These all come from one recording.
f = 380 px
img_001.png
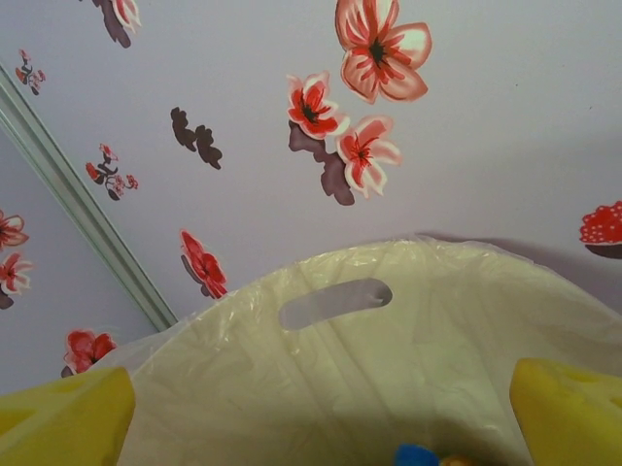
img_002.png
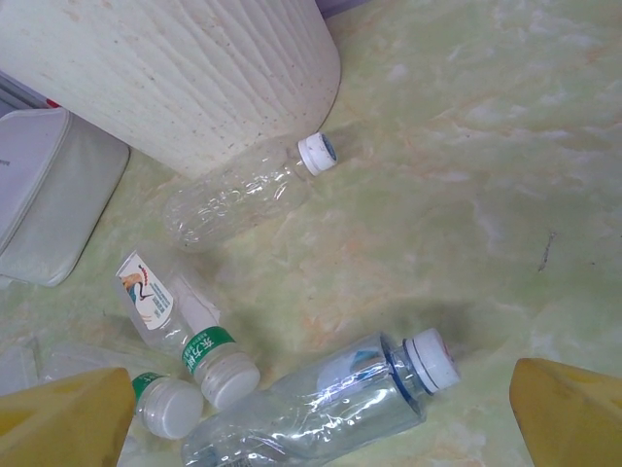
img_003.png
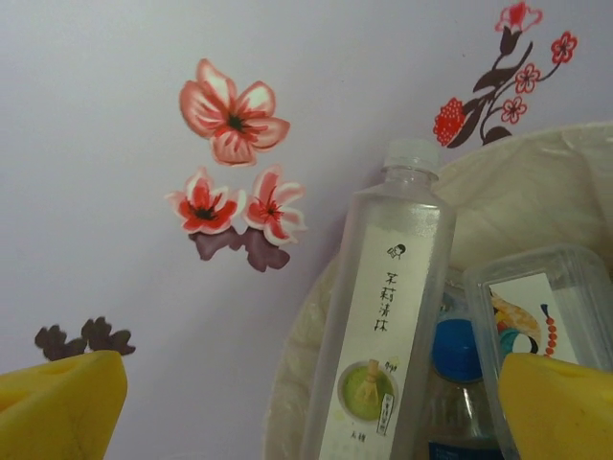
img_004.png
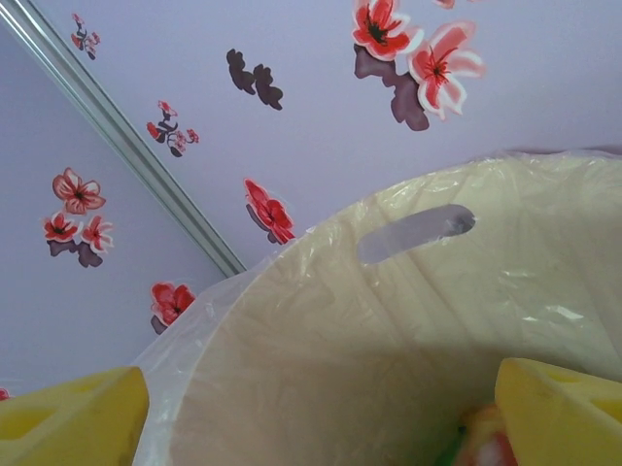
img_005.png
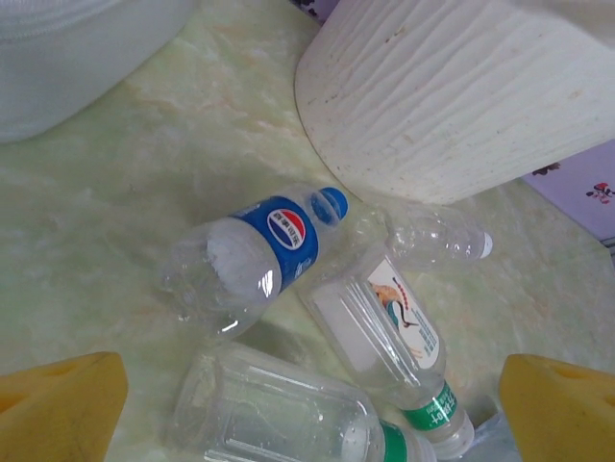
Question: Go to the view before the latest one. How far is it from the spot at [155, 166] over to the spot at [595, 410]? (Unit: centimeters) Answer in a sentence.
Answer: They're about 61.6 cm apart.

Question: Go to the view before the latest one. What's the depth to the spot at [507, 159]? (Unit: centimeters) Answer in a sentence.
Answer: I'd estimate 22.3 cm.

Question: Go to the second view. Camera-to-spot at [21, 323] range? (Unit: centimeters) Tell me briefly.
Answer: 50.3 cm.

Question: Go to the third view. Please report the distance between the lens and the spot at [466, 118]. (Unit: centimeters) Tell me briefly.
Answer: Somewhere near 27.9 cm.

